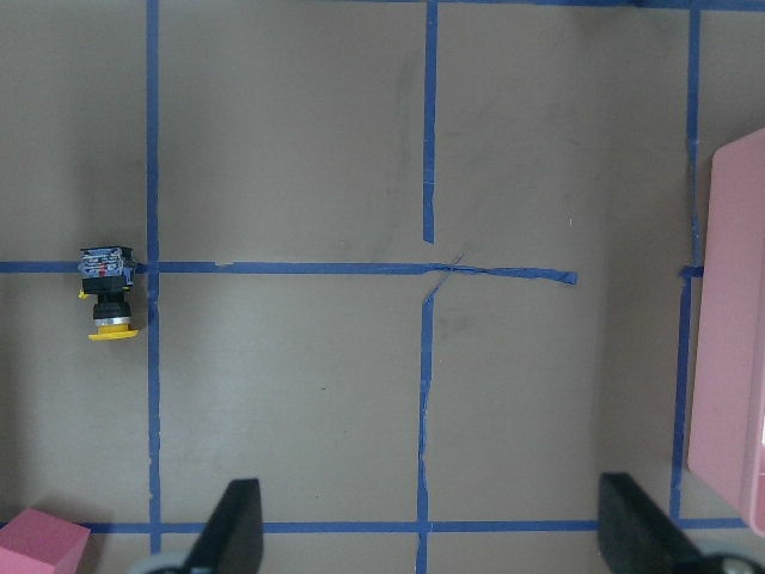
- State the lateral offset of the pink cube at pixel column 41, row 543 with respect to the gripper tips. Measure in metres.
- Left: 0.300 m
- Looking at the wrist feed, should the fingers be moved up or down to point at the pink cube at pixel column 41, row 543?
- Down
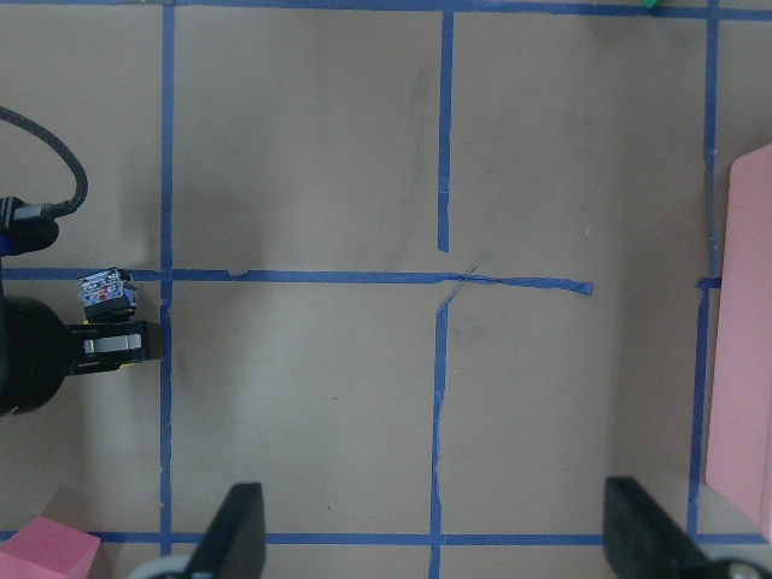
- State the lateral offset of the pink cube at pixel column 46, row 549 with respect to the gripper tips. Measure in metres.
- Left: 0.297 m
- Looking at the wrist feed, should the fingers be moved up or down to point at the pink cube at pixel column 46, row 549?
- Down
